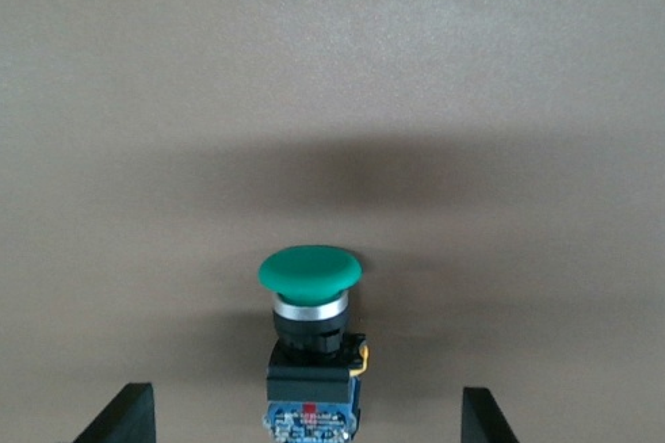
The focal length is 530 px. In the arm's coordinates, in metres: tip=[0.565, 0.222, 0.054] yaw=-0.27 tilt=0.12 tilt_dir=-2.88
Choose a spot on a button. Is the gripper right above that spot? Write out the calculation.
Button: at (310, 350)
Going straight down, the gripper lands at: (326, 354)
Gap right in the picture ~ -0.007 m
Gap up in the picture ~ 0.001 m
Picture right, in the arm's axes = (cos(yaw), sin(yaw)) = (cos(-0.27), sin(-0.27)) = (0.964, -0.267)
Picture up, in the arm's axes = (-sin(yaw), cos(yaw)) = (0.267, 0.964)
Move = gap right * picture right + gap up * picture up = -0.007 * (0.964, -0.267) + 0.001 * (0.267, 0.964) = (-0.006, 0.003) m
Goal = tip + move = (0.565, 0.222) + (-0.006, 0.003) = (0.559, 0.225) m
Distance to move = sqrt((-0.006)**2 + 0.003**2) = 0.007 m
Lined up (within 0.02 m)? 0.007 < 0.02, so yes
